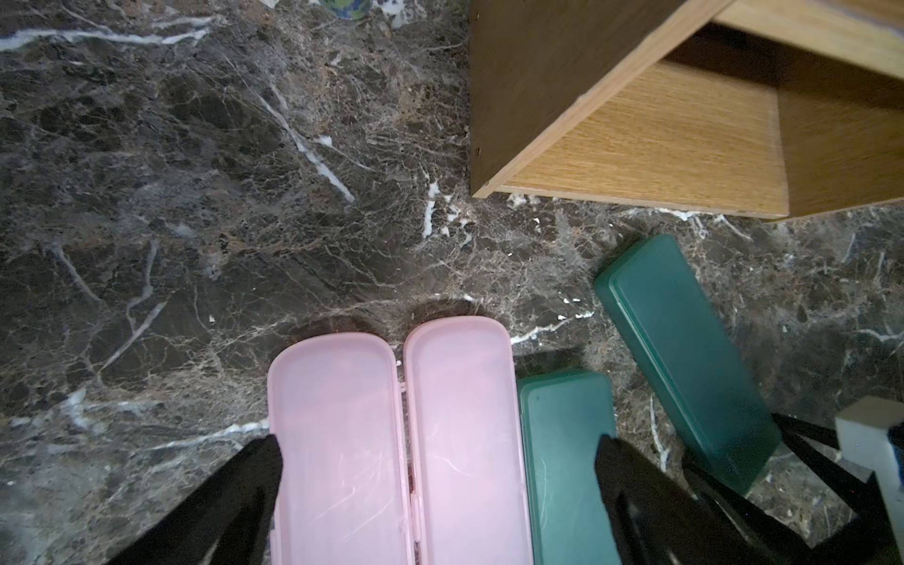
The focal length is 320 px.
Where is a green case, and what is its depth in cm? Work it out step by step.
Location: (651, 295)
Edges: (627, 252), (757, 475)
Size in pixels = √((757 − 627)² + (475 − 252)²) = 258 px
Physical size ≈ 19.6 cm
Depth = focal length × physical size ÷ size in pixels = 320 × 19.6 ÷ 258 = 24.3 cm
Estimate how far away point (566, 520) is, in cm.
21.0
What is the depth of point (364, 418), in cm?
19.2
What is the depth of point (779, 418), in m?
0.269
